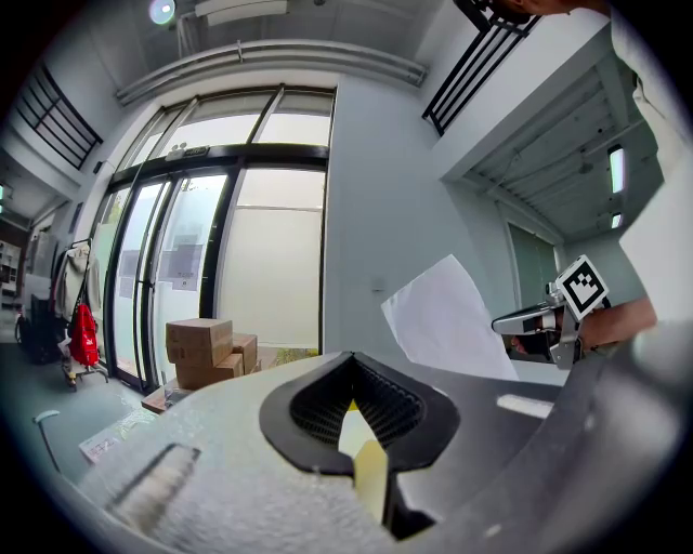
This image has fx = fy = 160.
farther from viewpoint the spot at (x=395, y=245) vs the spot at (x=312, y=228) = The spot at (x=312, y=228)
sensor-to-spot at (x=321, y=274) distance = 1.30 meters
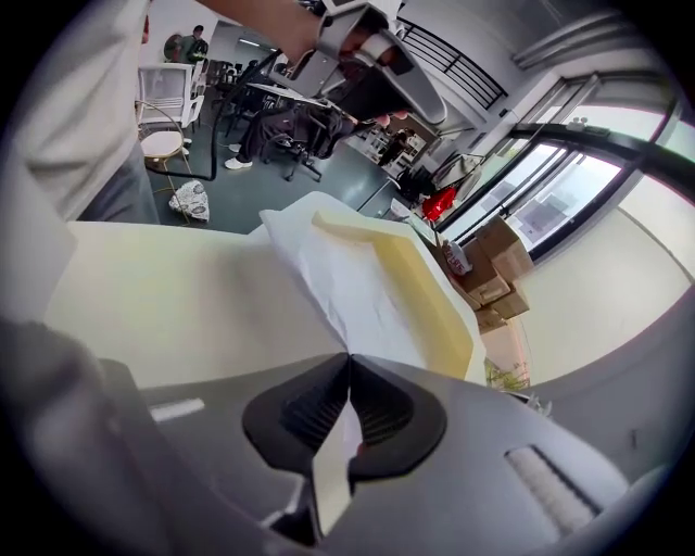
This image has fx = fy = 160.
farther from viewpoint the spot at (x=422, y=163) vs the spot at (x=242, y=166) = The spot at (x=422, y=163)
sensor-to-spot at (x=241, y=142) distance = 1.17 meters
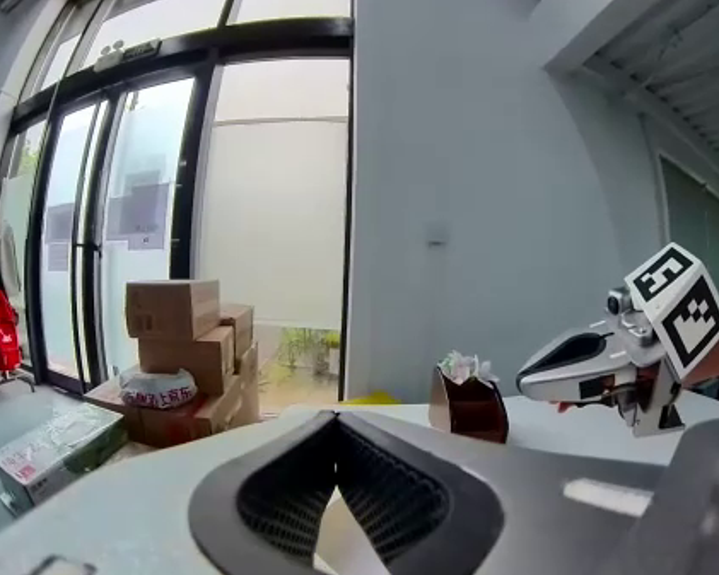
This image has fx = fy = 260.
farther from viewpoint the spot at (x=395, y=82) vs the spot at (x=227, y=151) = The spot at (x=227, y=151)
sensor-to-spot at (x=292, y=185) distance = 1.35 meters
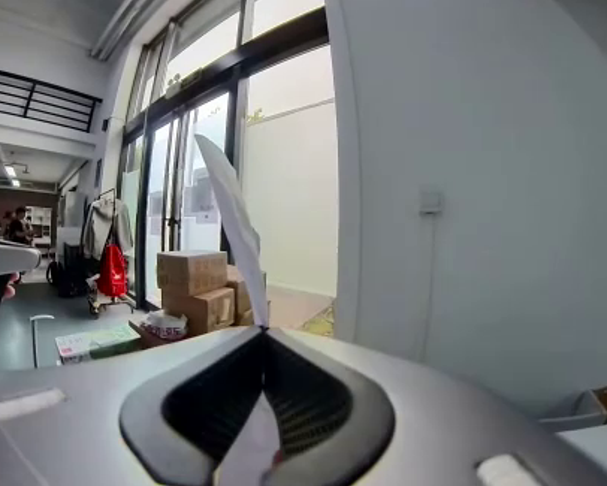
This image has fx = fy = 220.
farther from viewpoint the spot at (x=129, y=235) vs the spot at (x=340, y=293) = The spot at (x=129, y=235)
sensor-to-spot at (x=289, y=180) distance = 1.45 meters
